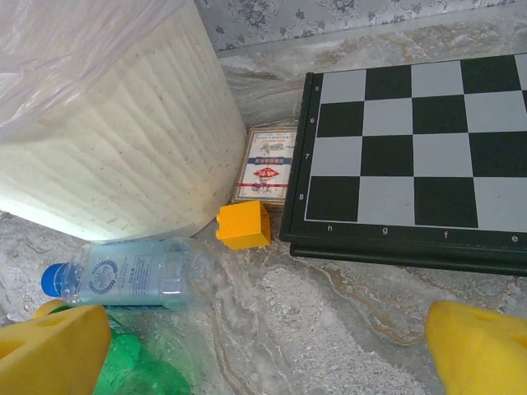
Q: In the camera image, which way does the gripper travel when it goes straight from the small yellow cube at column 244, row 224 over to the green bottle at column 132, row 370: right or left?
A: left
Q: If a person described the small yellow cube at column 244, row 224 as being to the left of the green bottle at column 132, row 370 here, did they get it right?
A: no
